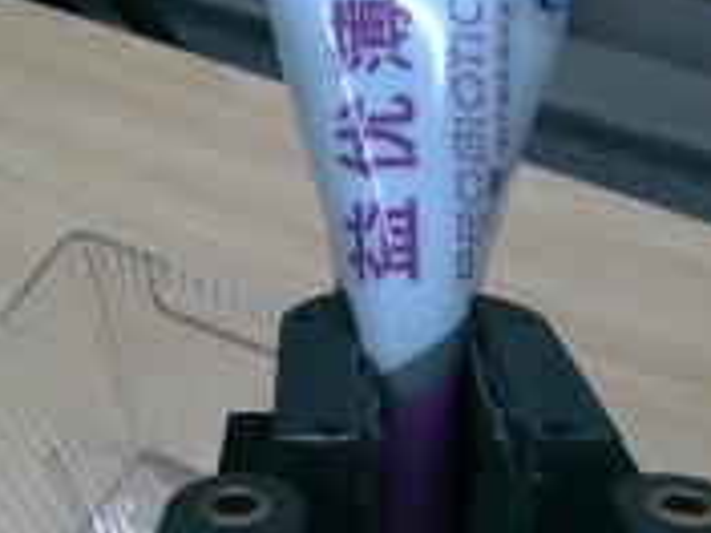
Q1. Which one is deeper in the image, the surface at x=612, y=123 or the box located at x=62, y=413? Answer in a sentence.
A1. As for the box located at x=62, y=413 and the surface at x=612, y=123, the farther away is the surface at x=612, y=123.

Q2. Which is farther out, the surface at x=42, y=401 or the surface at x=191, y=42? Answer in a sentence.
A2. Measured from the camera, the farther of the surface at x=42, y=401 and the surface at x=191, y=42 is the surface at x=191, y=42.

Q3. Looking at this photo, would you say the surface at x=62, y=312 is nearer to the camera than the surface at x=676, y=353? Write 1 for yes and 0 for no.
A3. 1

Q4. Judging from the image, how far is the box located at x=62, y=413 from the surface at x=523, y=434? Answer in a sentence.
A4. In the real scene, the box located at x=62, y=413 and the surface at x=523, y=434 are separated by 241 mm, point to point.

